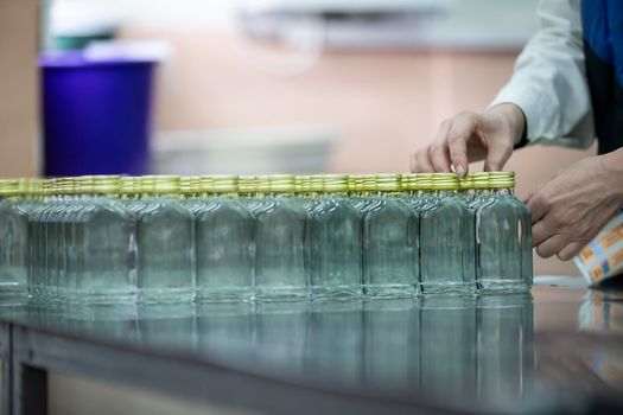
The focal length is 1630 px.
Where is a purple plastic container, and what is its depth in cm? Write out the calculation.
Location: (96, 114)
Edges: (82, 52), (105, 173)
Size in pixels = sqrt((105 - 82)^2 + (173 - 52)^2) = 123 px
Physical size ≈ 26.3 cm
Distance from the camera = focal length * physical size / size in pixels = 1630 * 26.3 / 123 = 348.5 cm
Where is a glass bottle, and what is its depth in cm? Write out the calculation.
Location: (279, 241)
Edges: (277, 174), (281, 299)
Size in pixels = sqrt((281 - 277)^2 + (299 - 174)^2) = 125 px
Physical size ≈ 14.5 cm
Distance from the camera = focal length * physical size / size in pixels = 1630 * 14.5 / 125 = 189.1 cm
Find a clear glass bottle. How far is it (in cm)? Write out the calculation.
Location: (164, 242)
Edges: (158, 176), (169, 301)
Size in pixels = sqrt((169 - 158)^2 + (301 - 176)^2) = 125 px
Physical size ≈ 14.6 cm
Distance from the camera = focal length * physical size / size in pixels = 1630 * 14.6 / 125 = 190.4 cm
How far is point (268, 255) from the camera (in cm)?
189.3
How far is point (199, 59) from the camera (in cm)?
474.6
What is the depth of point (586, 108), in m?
2.459
